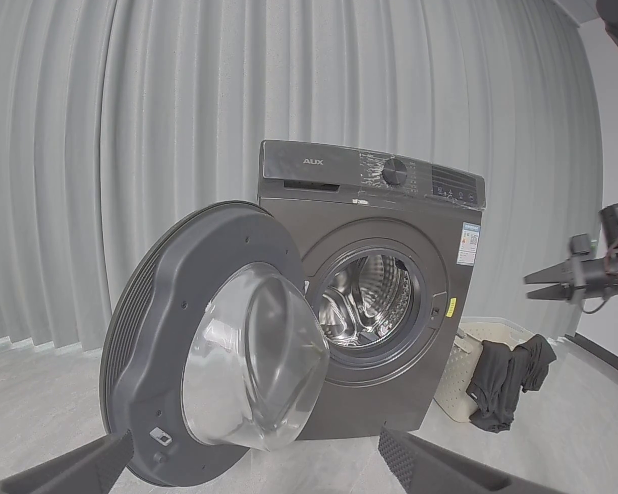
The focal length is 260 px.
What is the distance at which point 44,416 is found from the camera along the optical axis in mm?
484

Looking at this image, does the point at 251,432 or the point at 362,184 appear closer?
the point at 251,432

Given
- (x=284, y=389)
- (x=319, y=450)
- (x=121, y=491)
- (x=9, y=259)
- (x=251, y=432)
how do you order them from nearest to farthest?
(x=251, y=432)
(x=284, y=389)
(x=121, y=491)
(x=319, y=450)
(x=9, y=259)

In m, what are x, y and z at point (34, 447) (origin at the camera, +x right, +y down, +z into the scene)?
(-0.818, 0.582, 0.357)

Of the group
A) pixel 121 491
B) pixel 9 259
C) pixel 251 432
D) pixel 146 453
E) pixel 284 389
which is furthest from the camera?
pixel 9 259

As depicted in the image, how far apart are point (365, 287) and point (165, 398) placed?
782 mm

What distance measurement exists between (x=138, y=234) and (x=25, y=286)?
2.286 feet

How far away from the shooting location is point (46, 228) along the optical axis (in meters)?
0.828

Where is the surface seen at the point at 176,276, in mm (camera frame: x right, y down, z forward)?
(-126, 26, 229)

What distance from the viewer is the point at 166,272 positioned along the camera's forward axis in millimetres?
229

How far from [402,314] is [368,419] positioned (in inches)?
13.38

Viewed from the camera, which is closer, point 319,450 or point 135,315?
point 135,315

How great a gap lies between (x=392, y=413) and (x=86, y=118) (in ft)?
5.290

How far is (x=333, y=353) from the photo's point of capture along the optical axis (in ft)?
2.137

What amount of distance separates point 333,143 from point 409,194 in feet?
1.907

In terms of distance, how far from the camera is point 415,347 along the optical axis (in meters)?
0.699

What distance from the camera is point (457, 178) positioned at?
0.650 meters

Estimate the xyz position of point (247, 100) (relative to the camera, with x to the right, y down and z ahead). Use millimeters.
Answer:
(-217, -593, 983)

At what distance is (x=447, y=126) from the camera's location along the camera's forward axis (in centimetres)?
125.2

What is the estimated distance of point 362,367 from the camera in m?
0.669

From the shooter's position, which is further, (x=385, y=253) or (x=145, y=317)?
(x=385, y=253)

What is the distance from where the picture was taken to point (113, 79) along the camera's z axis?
82.3 cm

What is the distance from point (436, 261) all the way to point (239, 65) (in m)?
1.016
